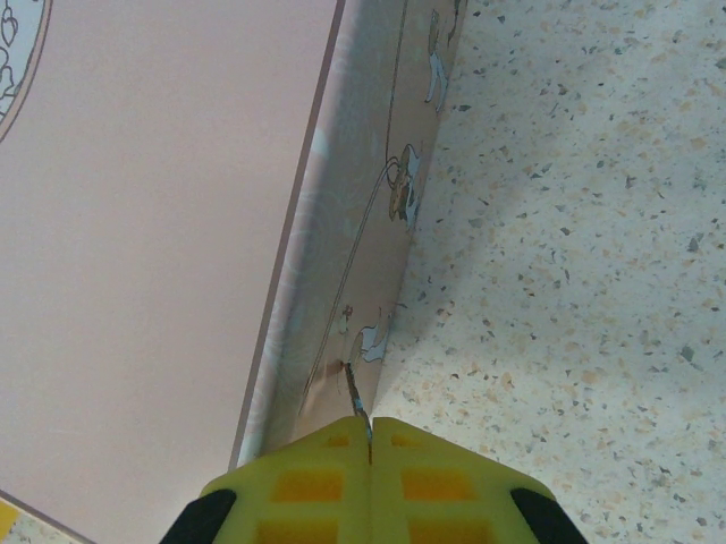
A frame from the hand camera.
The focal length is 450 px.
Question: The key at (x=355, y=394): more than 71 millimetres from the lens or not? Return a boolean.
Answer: True

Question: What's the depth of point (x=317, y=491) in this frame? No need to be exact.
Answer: 71 millimetres from the camera.

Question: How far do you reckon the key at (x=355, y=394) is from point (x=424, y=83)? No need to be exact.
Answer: Roughly 84 millimetres.

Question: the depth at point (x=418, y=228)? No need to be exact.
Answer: About 152 millimetres.

